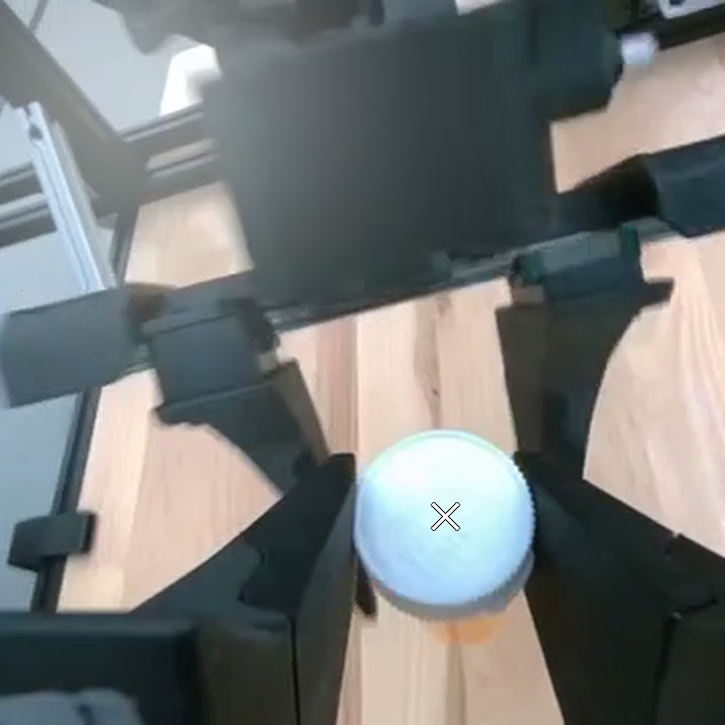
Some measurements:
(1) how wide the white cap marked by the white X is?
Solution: 2.8cm
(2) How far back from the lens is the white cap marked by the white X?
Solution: 9.3cm
